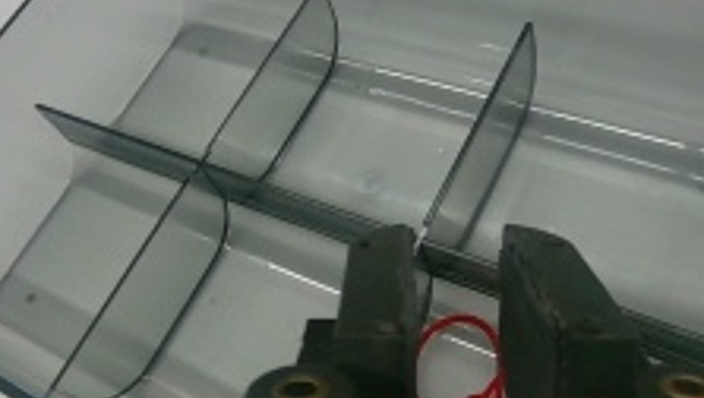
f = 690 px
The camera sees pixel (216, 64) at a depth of 0.216 meters.
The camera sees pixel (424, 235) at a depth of 0.136 meters.
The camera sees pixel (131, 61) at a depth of 0.216 meters.
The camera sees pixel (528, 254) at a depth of 0.092 meters.
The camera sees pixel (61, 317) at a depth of 0.186 meters.
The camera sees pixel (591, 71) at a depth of 0.170 meters.
